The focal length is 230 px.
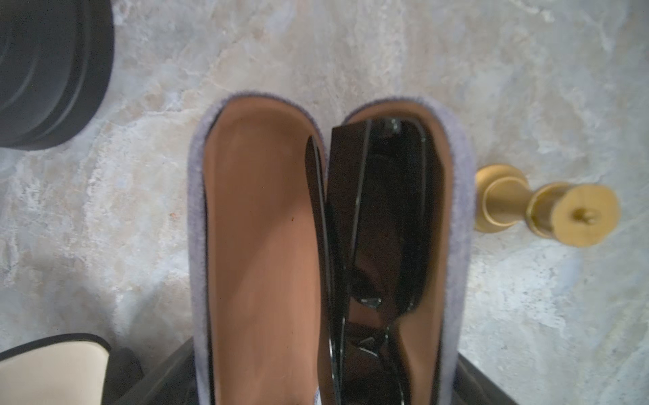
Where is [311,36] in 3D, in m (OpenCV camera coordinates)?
(-0.002, -0.076, 0.106)

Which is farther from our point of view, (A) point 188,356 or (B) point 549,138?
(B) point 549,138

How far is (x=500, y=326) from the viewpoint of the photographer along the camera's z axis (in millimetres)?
124

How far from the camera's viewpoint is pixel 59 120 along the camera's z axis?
0.365ft

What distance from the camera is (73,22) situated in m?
0.099

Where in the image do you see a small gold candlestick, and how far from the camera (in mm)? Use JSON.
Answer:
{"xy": [548, 210], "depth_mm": 69}

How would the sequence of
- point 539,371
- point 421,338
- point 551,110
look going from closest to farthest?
point 421,338 → point 551,110 → point 539,371

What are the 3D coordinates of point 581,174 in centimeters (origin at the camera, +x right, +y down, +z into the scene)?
(12.5, -1.6, 10.6)

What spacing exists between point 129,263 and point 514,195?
0.643 feet

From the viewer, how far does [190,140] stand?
0.120m

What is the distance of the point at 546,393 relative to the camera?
5.11 inches

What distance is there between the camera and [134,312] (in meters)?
0.142

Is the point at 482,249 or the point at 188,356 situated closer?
the point at 188,356

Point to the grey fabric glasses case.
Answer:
[259, 245]

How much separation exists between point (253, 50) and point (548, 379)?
0.229 meters

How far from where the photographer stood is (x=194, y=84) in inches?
4.57

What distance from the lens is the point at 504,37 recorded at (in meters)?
0.099

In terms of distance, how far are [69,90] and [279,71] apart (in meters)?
0.098

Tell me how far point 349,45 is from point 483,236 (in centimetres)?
10.9
